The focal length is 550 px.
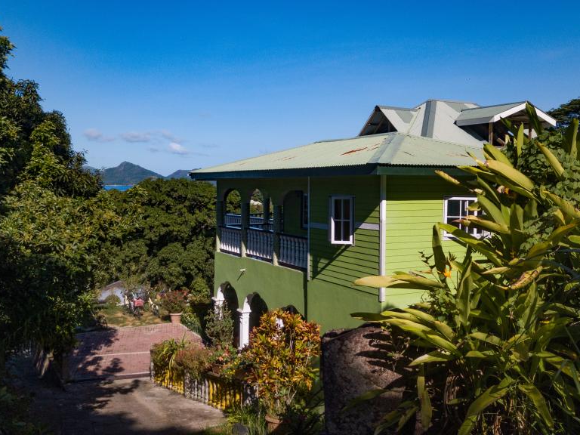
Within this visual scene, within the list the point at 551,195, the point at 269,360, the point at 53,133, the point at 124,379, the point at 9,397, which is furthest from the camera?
the point at 124,379

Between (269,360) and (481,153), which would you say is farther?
(481,153)

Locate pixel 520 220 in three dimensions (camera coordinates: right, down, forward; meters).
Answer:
(1.62, 0.02, 3.90)

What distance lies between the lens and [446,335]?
390cm

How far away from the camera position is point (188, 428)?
41.5ft

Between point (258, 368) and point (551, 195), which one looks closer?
point (551, 195)

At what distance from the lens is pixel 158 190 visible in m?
29.1

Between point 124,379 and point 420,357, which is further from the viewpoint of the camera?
point 124,379

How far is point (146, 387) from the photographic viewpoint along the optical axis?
1749 centimetres

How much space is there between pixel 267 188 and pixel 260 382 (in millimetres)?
7268

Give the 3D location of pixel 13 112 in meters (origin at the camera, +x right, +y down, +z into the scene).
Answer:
(-6.13, -2.34, 12.20)

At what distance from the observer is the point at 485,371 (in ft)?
12.6

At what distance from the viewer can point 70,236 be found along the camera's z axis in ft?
35.5

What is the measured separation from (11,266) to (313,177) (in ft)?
23.4

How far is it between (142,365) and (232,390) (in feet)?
24.8

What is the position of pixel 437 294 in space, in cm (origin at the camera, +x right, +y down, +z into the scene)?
(112, 58, 419)

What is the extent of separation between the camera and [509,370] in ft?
12.1

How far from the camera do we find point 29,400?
7892mm

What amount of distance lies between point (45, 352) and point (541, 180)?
16090mm

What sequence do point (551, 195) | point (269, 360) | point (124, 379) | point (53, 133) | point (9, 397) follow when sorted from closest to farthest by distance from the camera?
point (551, 195) < point (9, 397) < point (269, 360) < point (53, 133) < point (124, 379)

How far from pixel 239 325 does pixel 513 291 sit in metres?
15.6

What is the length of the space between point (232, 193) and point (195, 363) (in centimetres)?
2088

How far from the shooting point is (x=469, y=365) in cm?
390
